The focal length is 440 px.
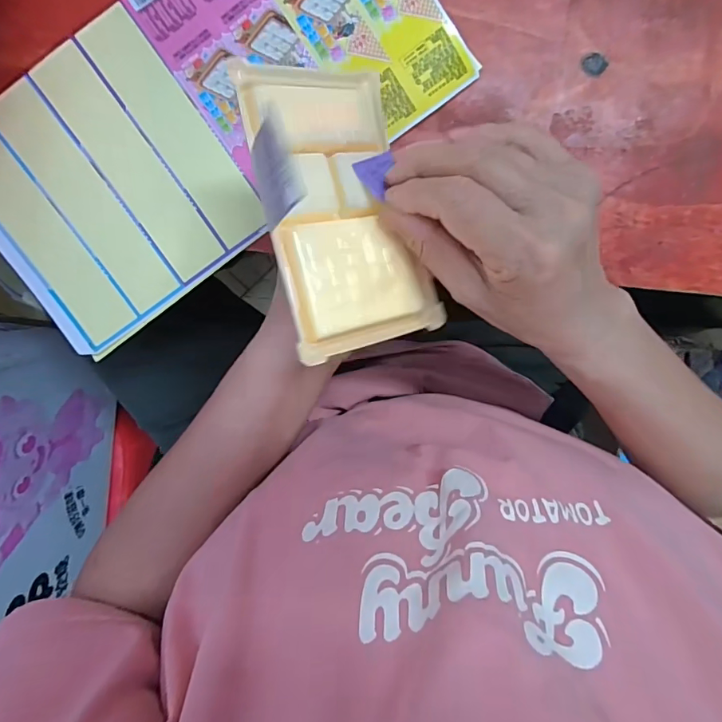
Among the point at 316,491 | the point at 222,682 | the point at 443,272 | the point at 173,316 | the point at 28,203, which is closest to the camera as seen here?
the point at 222,682

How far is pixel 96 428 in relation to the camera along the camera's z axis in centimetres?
59.3

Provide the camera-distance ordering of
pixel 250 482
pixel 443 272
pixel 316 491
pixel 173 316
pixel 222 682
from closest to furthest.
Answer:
pixel 222 682 < pixel 443 272 < pixel 316 491 < pixel 250 482 < pixel 173 316

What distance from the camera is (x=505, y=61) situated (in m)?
0.268

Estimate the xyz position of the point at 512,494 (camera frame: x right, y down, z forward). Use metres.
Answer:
(0.074, 0.063, 0.227)

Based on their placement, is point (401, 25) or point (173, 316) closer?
point (401, 25)

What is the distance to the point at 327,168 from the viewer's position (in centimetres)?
20.5

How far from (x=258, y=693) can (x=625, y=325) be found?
0.222m

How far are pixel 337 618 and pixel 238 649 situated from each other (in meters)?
0.037

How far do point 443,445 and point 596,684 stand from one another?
0.117 m

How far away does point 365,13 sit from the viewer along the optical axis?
255 mm

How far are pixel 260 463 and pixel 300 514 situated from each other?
0.050 meters

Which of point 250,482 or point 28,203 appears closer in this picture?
point 250,482

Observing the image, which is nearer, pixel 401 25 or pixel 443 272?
pixel 443 272

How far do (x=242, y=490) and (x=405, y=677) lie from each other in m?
0.123

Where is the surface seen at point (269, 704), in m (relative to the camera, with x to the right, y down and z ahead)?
(-0.030, 0.111, 0.163)

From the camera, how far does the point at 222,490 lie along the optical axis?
25.0cm

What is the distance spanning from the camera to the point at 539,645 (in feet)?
0.569

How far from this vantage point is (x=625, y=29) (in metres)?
0.261

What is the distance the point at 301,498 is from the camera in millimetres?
225

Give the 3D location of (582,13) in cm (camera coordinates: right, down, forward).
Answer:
(14.5, -22.7, 26.1)

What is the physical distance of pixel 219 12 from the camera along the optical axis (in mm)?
257

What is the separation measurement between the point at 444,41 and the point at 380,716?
1.101 ft
